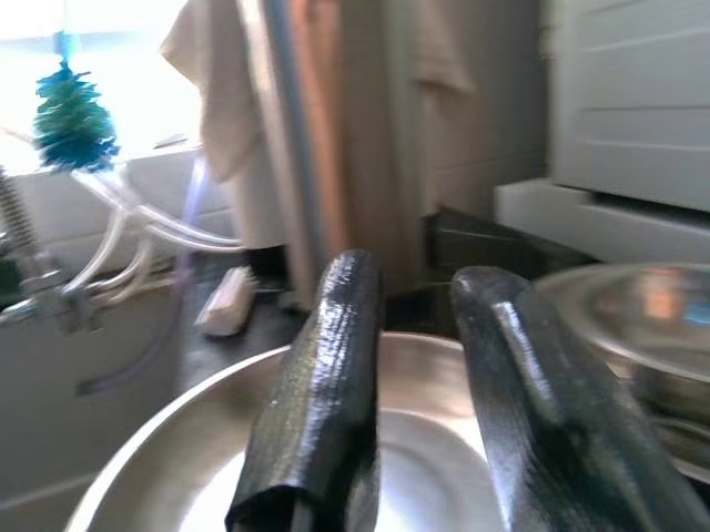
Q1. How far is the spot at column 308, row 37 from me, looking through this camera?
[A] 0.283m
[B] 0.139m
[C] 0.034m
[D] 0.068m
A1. [A]

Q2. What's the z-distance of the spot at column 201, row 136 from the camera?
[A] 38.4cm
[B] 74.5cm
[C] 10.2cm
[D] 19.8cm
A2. [A]

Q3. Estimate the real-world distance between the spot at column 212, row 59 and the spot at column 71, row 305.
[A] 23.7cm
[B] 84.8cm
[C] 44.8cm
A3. [A]

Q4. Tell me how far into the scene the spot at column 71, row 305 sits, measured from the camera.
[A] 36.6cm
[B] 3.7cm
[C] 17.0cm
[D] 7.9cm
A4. [A]

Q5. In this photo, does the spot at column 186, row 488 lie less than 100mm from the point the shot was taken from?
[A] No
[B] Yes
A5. [A]

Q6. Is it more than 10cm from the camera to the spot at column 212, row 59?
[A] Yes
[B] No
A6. [A]

